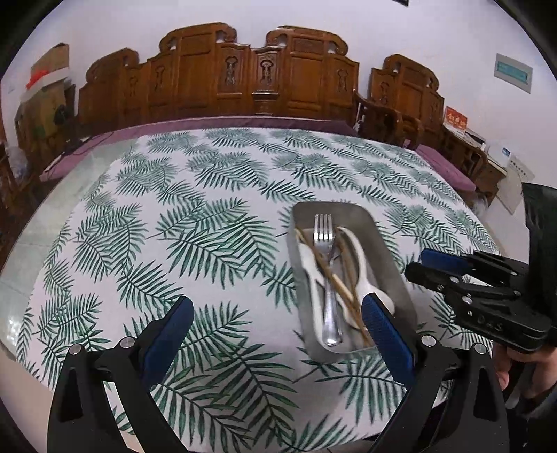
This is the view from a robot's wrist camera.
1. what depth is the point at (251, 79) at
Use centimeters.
Around 104.6 cm.
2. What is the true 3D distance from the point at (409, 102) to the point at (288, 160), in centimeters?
Around 137.0 cm.
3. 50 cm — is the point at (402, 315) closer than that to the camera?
Yes.
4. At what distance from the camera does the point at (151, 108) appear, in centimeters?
Around 105.3 cm.
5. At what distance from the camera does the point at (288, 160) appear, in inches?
Around 20.0 in.
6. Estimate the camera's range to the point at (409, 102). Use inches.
Around 44.0 in.
